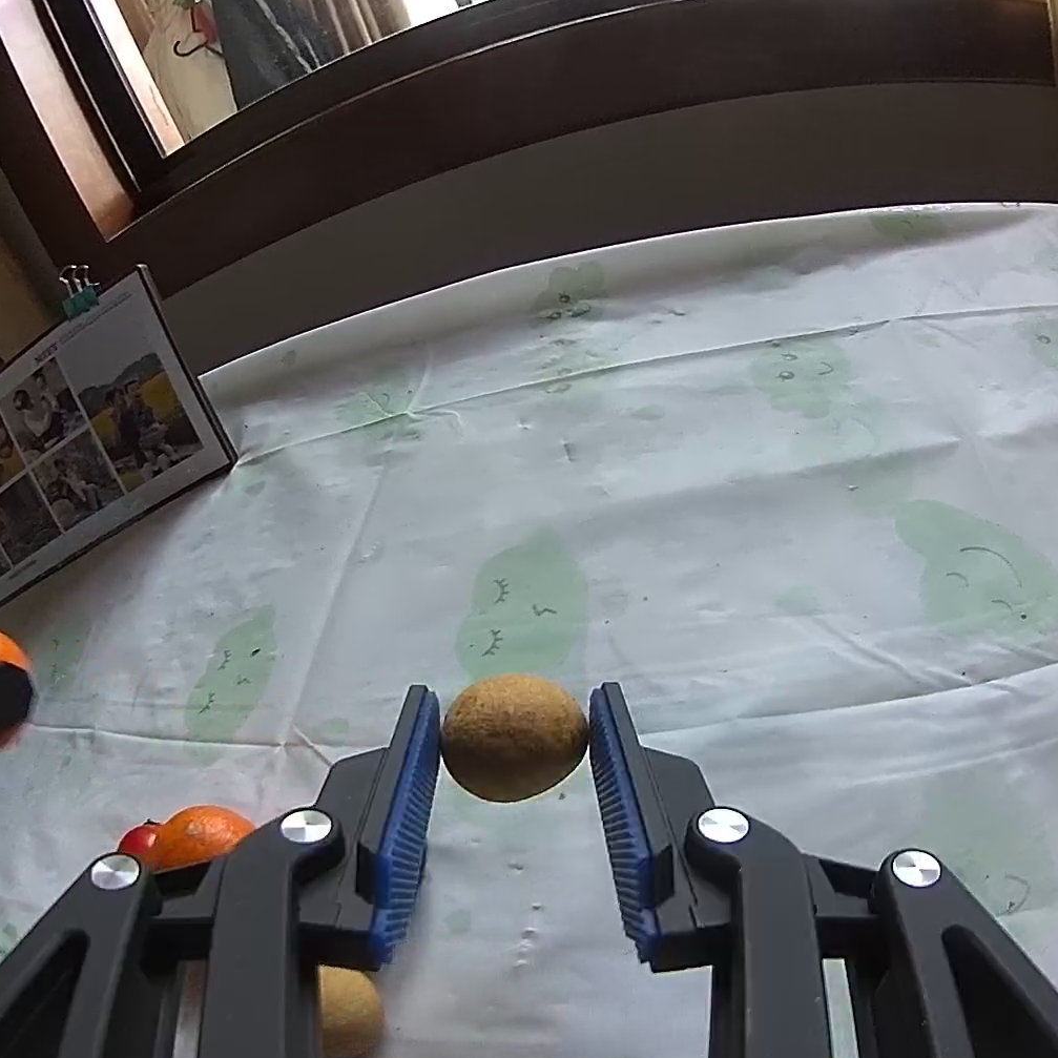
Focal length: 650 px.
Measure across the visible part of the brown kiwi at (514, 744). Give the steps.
True span ≈ 2.4 cm
Edge pixels: (514, 673), (514, 802)
Span in the image = 802 - 673 = 129 px
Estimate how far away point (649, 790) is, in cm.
8.9
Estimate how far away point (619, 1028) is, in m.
0.114
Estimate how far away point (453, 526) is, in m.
0.258
